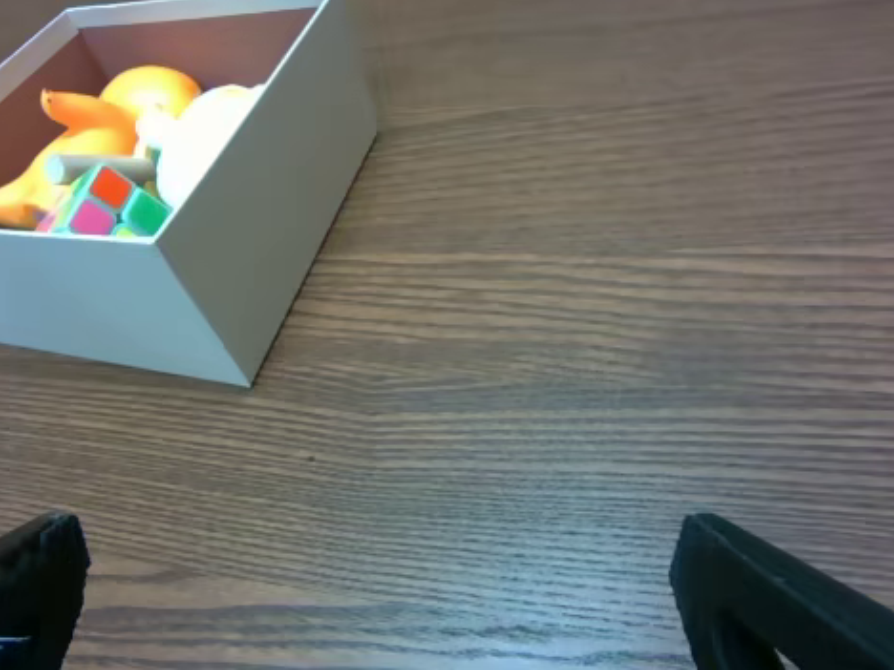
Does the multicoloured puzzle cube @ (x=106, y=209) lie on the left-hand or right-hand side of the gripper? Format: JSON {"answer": "left"}
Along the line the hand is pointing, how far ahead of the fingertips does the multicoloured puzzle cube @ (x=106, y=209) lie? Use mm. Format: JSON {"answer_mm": 196}
